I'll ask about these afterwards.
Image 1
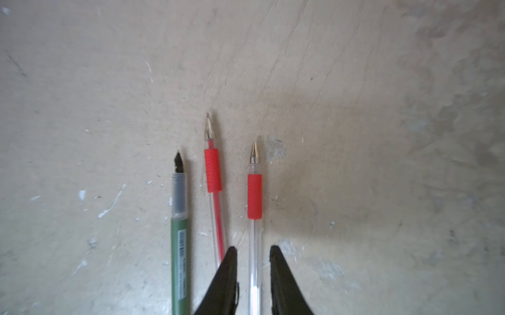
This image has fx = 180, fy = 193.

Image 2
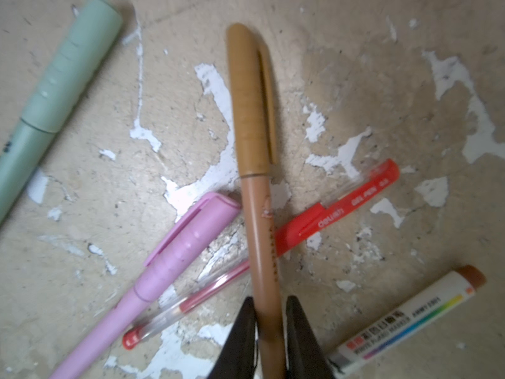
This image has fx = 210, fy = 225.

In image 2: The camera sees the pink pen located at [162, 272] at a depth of 10 cm.
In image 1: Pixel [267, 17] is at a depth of 14 cm.
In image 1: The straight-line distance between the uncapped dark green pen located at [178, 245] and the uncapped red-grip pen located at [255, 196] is 6 cm.
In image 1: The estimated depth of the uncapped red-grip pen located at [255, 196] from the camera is 12 cm.
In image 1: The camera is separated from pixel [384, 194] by 13 cm.
